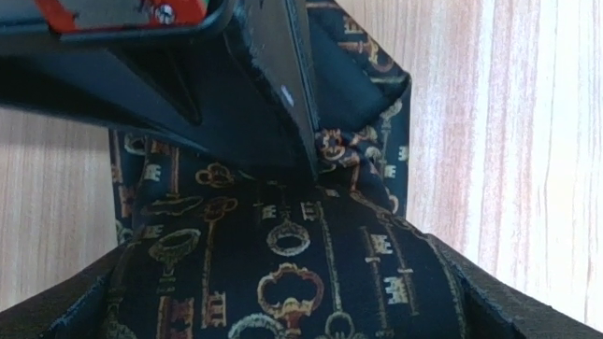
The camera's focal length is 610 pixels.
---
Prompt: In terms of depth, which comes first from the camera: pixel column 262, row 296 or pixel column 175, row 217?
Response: pixel column 262, row 296

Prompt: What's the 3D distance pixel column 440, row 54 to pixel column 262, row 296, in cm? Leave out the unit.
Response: 10.0

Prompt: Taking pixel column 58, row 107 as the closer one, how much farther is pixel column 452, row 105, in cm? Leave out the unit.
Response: 5.5

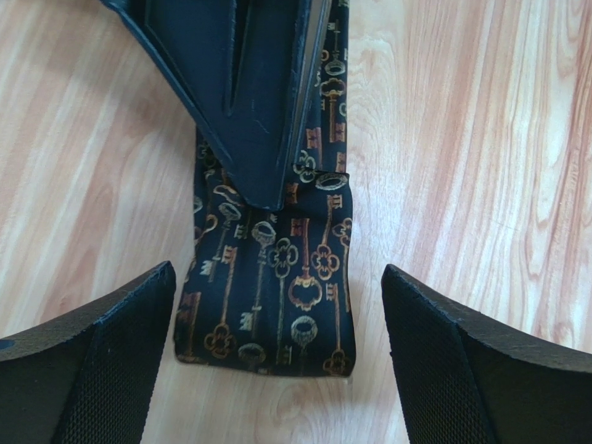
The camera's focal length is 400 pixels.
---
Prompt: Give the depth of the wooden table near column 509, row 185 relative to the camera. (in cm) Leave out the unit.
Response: 18.8

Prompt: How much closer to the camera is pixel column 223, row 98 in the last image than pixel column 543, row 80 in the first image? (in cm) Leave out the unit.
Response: 4.1

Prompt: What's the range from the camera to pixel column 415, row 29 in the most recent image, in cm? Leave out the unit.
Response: 19.6

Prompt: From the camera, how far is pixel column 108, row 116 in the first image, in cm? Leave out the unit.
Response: 12.1

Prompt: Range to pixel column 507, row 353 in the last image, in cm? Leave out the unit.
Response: 7.4

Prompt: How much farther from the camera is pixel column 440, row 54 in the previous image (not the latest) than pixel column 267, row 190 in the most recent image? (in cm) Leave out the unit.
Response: 3.1

